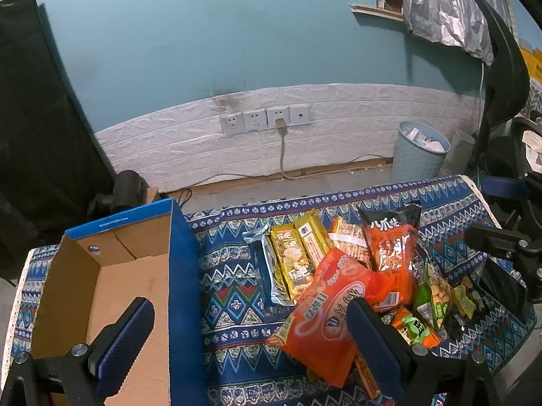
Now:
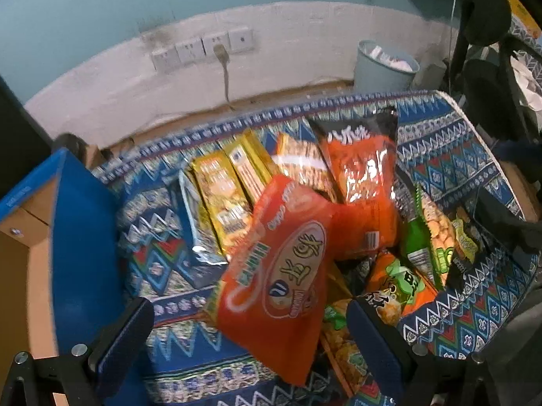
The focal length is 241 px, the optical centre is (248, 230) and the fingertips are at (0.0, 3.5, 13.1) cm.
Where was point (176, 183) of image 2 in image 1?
[256, 243]
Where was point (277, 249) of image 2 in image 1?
[333, 297]
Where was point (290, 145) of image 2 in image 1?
[343, 226]
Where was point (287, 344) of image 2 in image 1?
[335, 358]
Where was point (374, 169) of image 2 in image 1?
[399, 249]
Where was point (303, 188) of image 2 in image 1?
[351, 259]
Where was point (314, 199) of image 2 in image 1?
[359, 267]
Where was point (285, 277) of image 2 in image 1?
[337, 315]
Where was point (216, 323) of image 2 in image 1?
[285, 344]
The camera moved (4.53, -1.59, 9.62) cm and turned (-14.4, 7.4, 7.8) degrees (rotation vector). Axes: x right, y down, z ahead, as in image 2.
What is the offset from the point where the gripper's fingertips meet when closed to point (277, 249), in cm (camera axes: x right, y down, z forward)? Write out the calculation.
Same point in image 1: (333, 297)
Lens distortion: too large to triangulate
Depth: about 16.4 cm
Right of the camera = (x - centre x) * depth / focal length = (277 - 248) * 16.4 / 241 = 2.0 cm
Down from the camera = (y - centre y) * depth / focal length = (249 - 230) * 16.4 / 241 = 1.3 cm
Offset = (right, down, depth) - fingertips = (2.0, 1.3, 16.4) - (0.0, 3.5, 13.1) = (2.0, -2.2, 3.3) cm
Between the fingers? no
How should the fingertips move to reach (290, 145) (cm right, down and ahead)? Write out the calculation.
Same point in image 1: (343, 226)
Lens distortion: too large to triangulate
Depth: about 25.8 cm
Right of the camera: about 4.7 cm
Down from the camera: about -9.7 cm
Offset = (right, down, depth) - fingertips = (4.7, -9.7, 25.8) - (0.0, 3.5, 13.1) = (4.7, -13.2, 12.7) cm
Between the fingers? no
